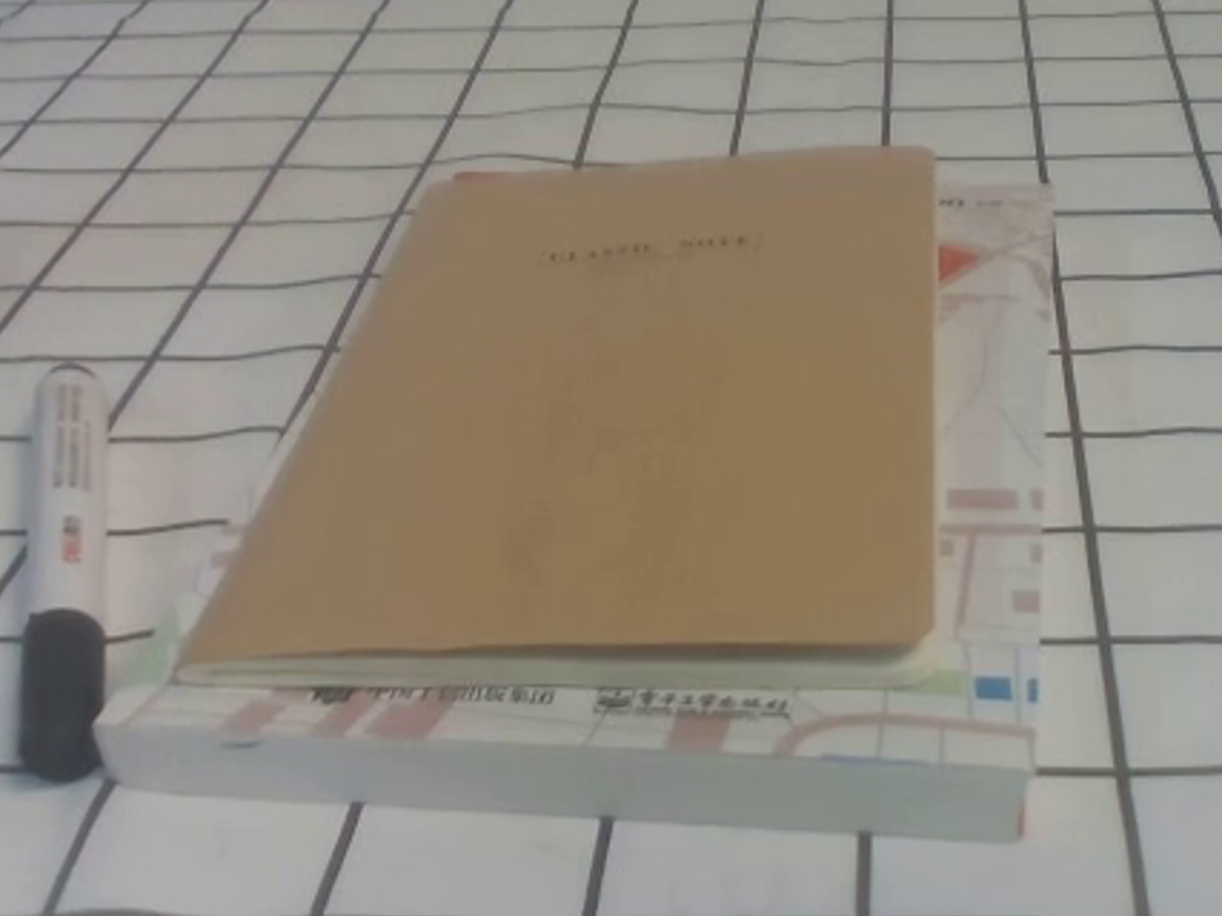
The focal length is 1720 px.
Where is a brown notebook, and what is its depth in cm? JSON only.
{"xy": [619, 425], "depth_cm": 37.5}
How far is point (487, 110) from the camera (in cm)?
57.7
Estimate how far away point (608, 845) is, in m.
0.317
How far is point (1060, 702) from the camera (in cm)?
34.1
